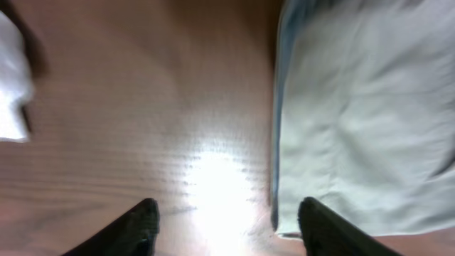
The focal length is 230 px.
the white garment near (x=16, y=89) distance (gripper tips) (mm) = 133
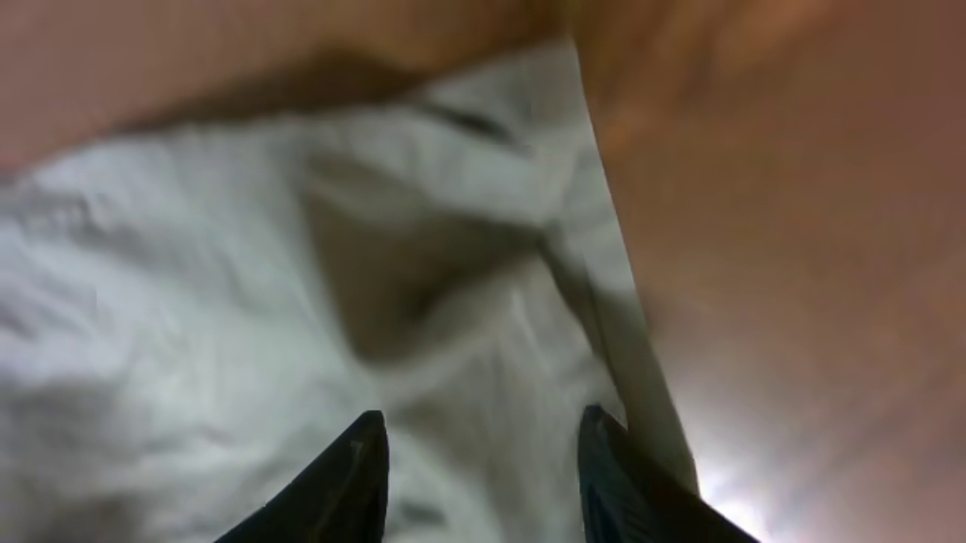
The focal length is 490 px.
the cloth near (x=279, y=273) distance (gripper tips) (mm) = 185
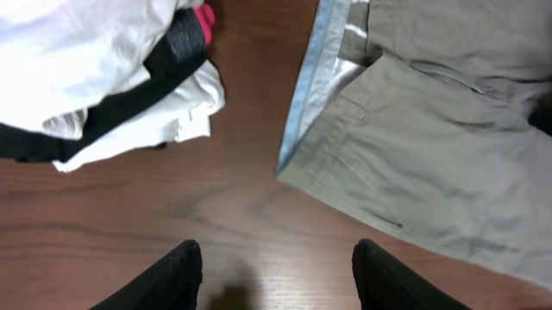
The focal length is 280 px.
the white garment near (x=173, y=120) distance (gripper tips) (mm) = 258
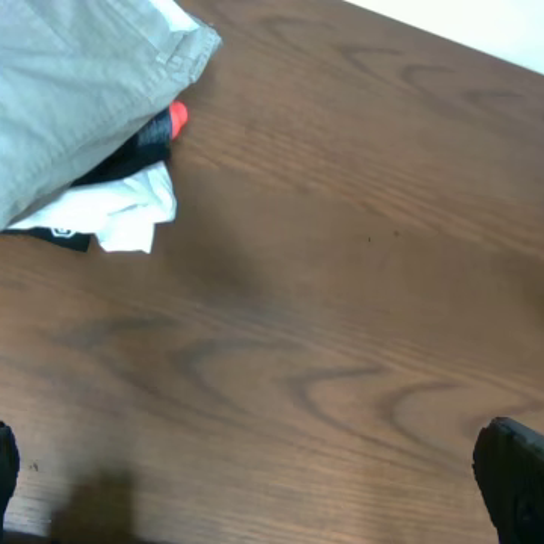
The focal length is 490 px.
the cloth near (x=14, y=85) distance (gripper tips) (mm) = 330
